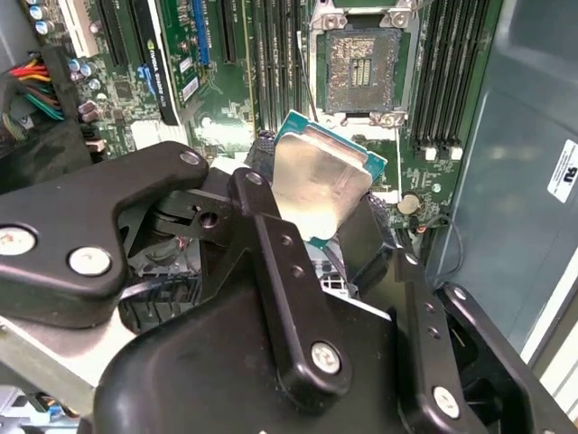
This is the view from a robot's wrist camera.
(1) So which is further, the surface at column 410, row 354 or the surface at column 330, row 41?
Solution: It would be the surface at column 330, row 41.
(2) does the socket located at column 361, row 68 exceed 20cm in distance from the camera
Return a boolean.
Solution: True
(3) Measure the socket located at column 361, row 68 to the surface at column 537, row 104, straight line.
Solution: It's about 11.5cm.
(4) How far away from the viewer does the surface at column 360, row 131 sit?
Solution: Maybe 27.9cm.
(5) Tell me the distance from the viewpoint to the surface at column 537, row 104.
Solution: The surface at column 537, row 104 sits about 20.6cm away.
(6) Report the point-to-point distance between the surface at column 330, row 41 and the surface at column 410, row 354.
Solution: Close to 23.0cm.
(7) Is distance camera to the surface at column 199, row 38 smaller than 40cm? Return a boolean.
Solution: True
